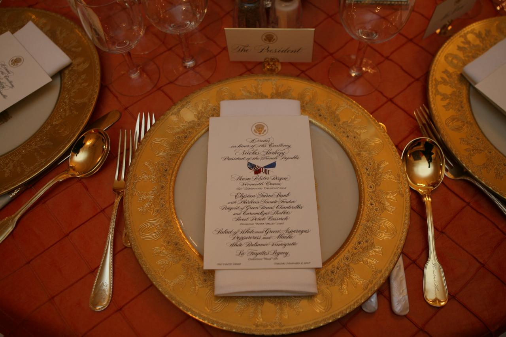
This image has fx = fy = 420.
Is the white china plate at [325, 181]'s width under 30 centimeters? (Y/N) Y
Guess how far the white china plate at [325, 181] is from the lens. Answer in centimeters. Depth: 45.2 centimeters.
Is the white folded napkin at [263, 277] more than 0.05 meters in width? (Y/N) Y
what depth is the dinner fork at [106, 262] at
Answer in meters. Approximately 0.447 meters.
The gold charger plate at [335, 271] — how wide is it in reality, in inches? About 11.4 inches, judging by the image.
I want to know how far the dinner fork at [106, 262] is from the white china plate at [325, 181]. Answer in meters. Approximately 0.250 meters.
